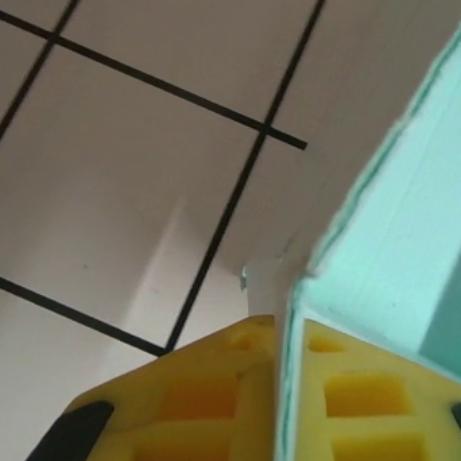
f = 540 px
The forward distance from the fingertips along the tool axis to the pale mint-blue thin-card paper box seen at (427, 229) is 11.8 cm.
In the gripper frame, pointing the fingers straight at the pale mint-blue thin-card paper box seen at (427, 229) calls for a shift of 6.5 cm right and 5.7 cm down.
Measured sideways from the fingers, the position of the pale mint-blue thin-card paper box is 6.5 cm right.
